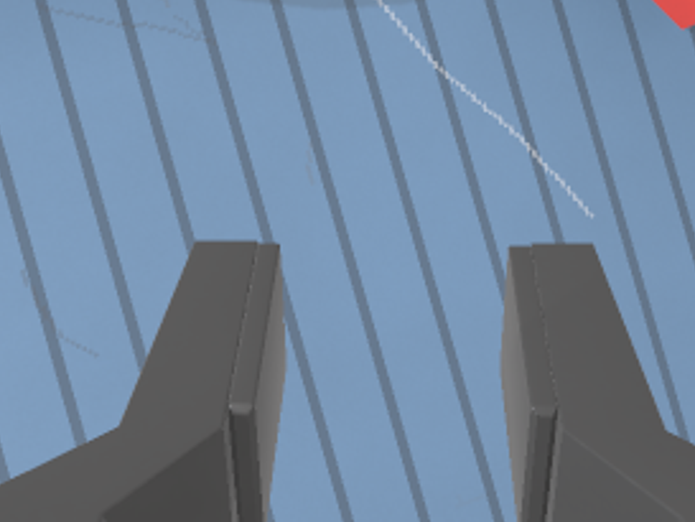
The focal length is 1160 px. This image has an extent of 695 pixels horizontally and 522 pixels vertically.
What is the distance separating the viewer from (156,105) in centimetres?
19.8

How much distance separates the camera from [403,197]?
20.6cm

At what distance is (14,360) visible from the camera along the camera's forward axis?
19.2cm

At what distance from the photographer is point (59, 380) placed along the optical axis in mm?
194
